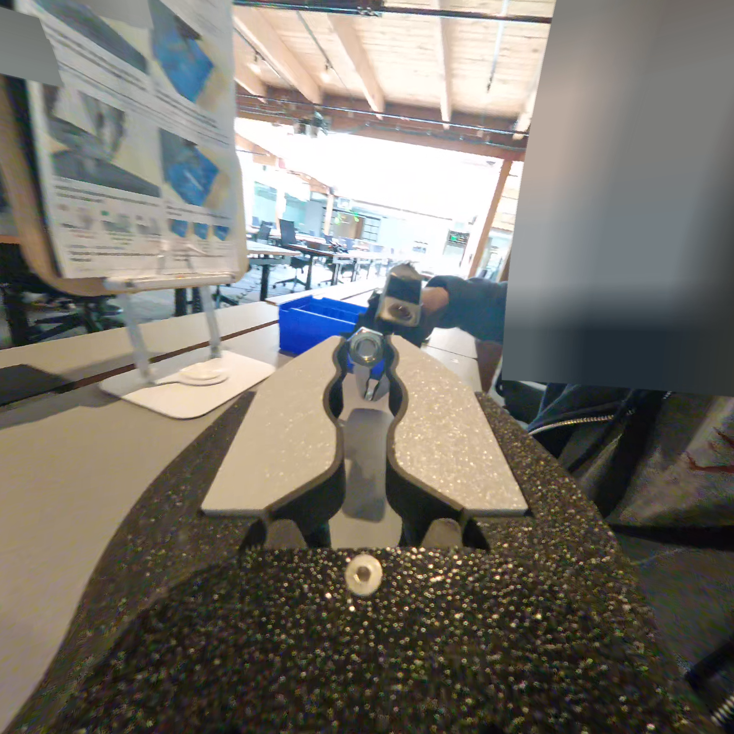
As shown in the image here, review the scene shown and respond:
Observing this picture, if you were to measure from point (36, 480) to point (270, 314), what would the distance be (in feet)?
2.39

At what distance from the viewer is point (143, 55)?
1.197 ft

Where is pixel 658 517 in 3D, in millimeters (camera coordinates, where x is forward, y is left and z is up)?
(255, -241, -125)

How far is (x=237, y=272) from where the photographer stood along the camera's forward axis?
0.58m

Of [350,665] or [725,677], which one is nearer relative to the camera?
[350,665]

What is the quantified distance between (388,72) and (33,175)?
618.4 cm

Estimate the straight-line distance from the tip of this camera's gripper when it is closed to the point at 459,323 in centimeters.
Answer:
33.1

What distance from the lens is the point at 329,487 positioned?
0.07m

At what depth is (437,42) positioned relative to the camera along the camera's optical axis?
3.40 m

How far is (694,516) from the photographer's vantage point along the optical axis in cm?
23.7

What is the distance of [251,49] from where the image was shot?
4.81 meters

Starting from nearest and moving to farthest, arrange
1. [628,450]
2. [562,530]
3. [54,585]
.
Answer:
[562,530]
[54,585]
[628,450]

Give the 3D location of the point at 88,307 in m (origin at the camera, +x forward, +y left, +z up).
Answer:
(1.983, 1.794, 0.385)

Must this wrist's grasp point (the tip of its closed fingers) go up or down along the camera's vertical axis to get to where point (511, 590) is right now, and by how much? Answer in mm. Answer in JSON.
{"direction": "down", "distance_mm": 46}

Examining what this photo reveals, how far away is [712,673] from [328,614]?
291 mm

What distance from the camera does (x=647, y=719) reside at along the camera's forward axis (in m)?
0.04

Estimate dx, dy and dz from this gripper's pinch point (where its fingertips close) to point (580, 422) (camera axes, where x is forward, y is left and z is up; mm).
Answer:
(200, -239, -73)

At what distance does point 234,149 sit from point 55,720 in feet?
2.14

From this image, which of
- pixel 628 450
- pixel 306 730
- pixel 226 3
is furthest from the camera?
pixel 226 3

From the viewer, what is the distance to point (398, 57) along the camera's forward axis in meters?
4.27

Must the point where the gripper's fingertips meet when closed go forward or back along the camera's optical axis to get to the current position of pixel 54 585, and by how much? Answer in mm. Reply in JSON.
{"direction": "forward", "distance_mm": 73}

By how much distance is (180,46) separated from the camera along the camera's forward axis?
403mm

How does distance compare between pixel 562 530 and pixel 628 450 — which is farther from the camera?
pixel 628 450

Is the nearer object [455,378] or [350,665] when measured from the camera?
[350,665]

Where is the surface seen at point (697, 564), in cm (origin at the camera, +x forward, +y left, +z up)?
(22.0, -23.6, -14.1)

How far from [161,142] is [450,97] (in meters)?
6.12
